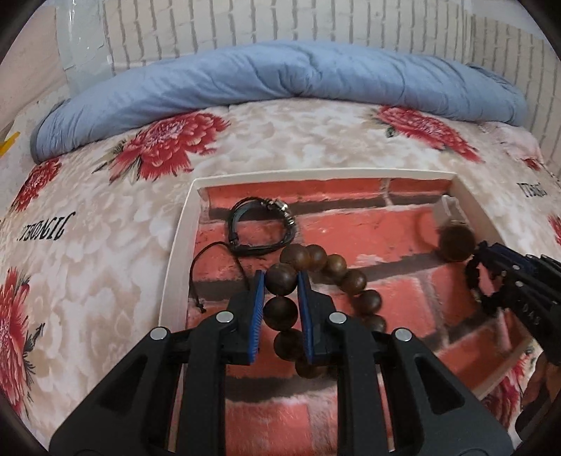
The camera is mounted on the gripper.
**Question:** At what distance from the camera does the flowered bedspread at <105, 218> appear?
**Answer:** 22.0 centimeters.

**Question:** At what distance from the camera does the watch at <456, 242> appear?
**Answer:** 15.8 centimeters.

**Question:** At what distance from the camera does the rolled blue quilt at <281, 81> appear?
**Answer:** 42.7 centimeters.

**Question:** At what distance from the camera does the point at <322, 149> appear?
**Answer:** 29.9 centimeters.

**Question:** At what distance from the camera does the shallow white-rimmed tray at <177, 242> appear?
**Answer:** 15.5 centimeters.

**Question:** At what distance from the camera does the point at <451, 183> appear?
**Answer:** 22.7 centimeters.

